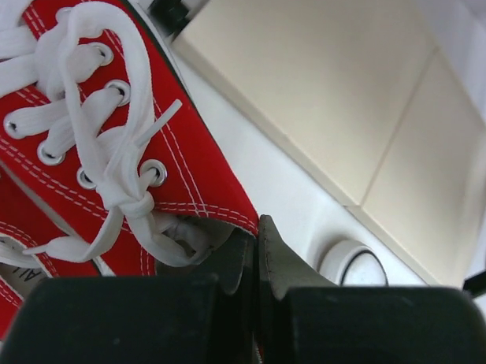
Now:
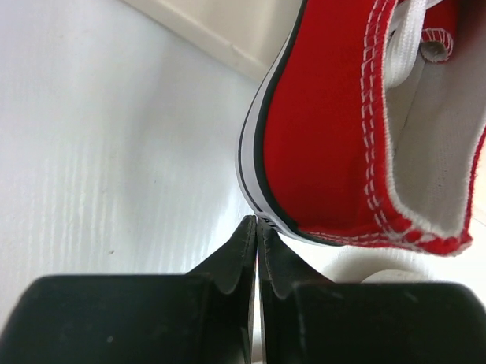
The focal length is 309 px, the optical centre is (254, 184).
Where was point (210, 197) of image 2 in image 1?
[265, 175]
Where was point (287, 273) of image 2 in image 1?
on the gripper
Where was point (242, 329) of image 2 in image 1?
on the gripper
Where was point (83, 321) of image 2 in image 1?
on the gripper
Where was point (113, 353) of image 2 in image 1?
on the gripper
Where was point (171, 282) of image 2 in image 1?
on the gripper
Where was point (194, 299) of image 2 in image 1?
on the gripper
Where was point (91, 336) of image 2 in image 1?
on the gripper
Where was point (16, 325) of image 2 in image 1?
on the gripper
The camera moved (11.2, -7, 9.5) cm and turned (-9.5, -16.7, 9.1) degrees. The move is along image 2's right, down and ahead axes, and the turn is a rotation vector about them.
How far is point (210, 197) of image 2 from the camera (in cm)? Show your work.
Same point in image 1: (265, 175)
Lens distortion: small
With the camera's turn undone = (265, 175) rotated by (9.5, 16.7, -9.1) degrees = (354, 112)
Disparity in x = 354 - 210 = 144 px
Pixels from centre = 354 - 254 = 100 px
Depth = (focal length * move right - pixels from centre * move ahead) / disparity = (309 * 11.2 - 100 * 9.5) / 144 = (3460.8 - 950) / 144 = 2510.8 / 144 = 17.4 cm
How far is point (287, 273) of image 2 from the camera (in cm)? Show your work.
Same point in image 1: it moves with the camera, so can't triangulate
Depth by eye: about 7.9 cm
